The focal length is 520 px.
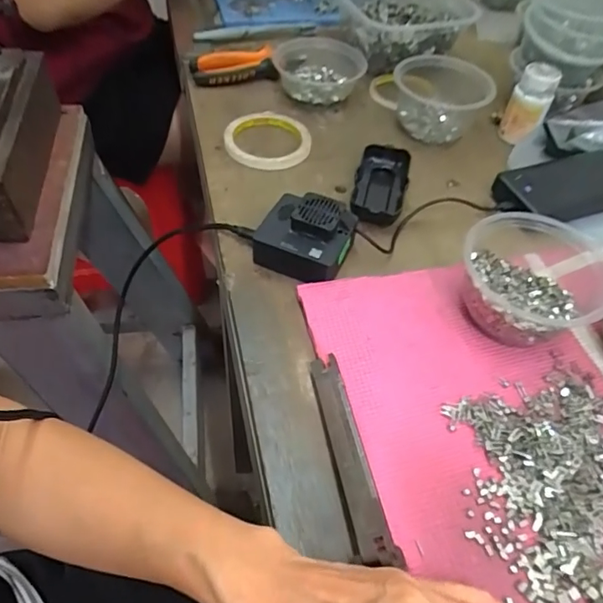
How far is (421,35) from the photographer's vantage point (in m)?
0.645

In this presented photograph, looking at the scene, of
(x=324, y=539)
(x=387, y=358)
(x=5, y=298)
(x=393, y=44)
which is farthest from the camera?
(x=393, y=44)

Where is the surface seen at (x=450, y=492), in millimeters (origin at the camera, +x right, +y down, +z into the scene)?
(99, 128, 345)

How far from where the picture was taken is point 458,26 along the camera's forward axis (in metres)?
0.651

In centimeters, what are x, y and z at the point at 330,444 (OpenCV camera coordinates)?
(2.0, 9.9, 35.9)

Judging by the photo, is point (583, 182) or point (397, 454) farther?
point (583, 182)

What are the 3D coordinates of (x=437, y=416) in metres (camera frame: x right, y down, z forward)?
(0.100, 0.085, 0.380)

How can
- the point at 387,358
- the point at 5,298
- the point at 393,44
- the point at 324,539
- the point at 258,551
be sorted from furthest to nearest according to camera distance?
the point at 393,44 → the point at 5,298 → the point at 387,358 → the point at 324,539 → the point at 258,551

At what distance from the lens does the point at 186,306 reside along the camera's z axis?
3.379 feet

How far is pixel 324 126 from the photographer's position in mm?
612

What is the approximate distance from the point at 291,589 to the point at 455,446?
16.0 centimetres

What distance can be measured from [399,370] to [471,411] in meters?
0.061

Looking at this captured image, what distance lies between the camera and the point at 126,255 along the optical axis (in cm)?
84.7

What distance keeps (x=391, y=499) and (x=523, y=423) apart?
115mm

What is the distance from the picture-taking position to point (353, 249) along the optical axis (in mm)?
483

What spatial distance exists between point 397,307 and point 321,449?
14.1cm

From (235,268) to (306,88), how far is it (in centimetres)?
27.9

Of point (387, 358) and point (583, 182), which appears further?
point (583, 182)

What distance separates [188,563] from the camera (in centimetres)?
27.4

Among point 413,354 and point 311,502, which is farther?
point 413,354

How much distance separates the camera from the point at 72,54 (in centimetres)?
83.0

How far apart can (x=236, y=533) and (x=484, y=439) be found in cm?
18.5

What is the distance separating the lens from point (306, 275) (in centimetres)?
45.2
